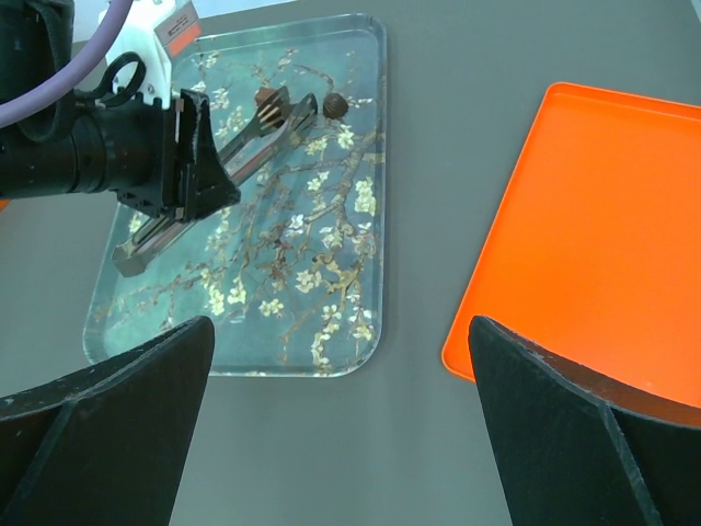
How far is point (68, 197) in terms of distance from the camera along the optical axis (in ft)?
1.770

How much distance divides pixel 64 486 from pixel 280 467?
32.4 cm

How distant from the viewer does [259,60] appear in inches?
21.92

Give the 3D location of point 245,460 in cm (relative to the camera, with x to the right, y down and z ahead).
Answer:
(-9.1, 16.9, 37.3)

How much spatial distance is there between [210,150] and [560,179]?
323mm

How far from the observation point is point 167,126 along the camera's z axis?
30.3cm

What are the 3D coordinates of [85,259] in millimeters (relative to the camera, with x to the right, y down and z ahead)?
(-308, -9, 495)

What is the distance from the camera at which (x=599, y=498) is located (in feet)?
0.240

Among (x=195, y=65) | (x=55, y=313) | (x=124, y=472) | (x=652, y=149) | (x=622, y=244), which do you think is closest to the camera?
(x=124, y=472)

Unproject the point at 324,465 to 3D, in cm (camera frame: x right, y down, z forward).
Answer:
(-2.2, 16.6, 35.8)

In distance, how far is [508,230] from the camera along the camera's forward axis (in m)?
0.403

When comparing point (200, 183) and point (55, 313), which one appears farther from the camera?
point (55, 313)

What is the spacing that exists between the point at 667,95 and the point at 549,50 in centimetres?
12.8

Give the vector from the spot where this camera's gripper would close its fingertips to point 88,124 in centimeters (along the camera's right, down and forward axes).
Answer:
(-16.4, -11.1, 12.2)

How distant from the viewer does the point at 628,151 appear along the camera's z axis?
40.9 centimetres

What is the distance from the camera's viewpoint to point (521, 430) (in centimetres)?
10.5

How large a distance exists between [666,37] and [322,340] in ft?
1.568

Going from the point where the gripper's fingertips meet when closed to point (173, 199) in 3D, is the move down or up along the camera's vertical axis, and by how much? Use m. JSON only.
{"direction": "up", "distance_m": 0.072}

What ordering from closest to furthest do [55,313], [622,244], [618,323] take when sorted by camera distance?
[618,323]
[622,244]
[55,313]

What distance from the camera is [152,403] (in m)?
0.102

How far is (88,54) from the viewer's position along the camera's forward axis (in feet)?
0.725

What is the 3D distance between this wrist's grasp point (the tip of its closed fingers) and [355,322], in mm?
251

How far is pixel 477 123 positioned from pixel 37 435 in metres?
0.467

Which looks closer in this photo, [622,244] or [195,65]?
[622,244]

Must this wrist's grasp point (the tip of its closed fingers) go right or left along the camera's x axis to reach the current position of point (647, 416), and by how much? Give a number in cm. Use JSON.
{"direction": "right", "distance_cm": 5.0}

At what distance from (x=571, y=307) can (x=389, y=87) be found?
1.027ft

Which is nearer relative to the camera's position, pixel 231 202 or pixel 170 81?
pixel 170 81
